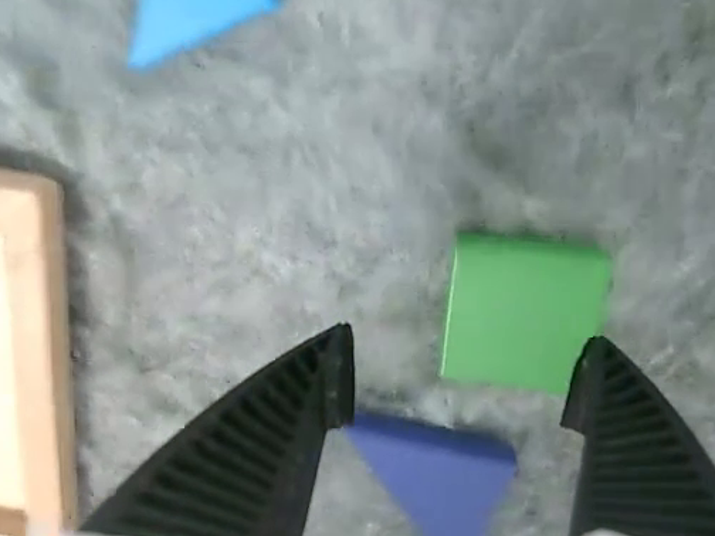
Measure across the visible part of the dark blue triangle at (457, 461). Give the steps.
Physical span: about 3.3 cm
Opposite edges: (400, 505), (490, 436)
Span in pixels = sqrt((490 - 400)^2 + (505 - 436)^2) = 113 px
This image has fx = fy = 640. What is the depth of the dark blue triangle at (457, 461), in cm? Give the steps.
Distance = focal length * physical span / span in pixels = 640 * 3.3 / 113 = 18.7 cm
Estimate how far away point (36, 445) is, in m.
0.173
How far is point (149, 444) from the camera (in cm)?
18.5
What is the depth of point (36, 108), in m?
0.143
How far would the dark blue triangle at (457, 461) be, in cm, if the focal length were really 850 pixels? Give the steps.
Distance = focal length * physical span / span in pixels = 850 * 3.3 / 113 = 24.8 cm
